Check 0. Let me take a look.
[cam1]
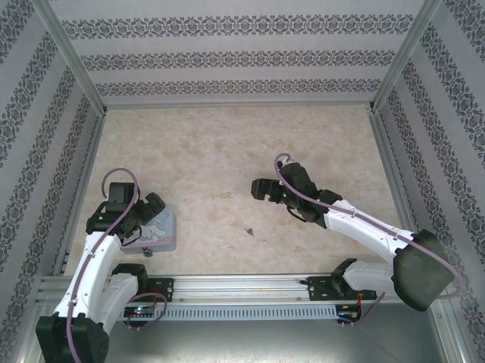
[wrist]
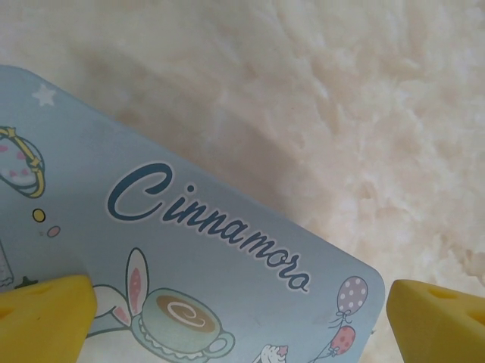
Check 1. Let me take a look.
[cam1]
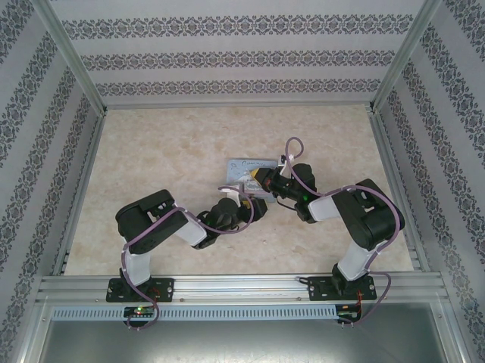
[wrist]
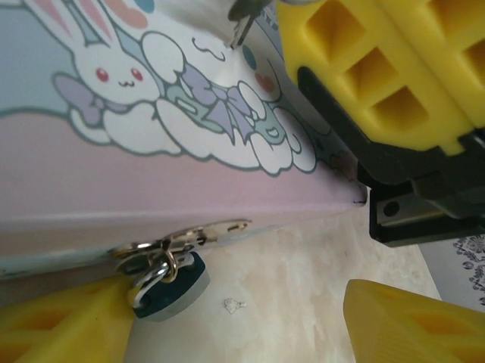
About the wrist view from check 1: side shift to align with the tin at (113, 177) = left by 18mm
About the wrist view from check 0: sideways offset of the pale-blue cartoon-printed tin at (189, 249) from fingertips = left by 19mm
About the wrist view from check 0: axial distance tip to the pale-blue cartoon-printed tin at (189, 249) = 18mm
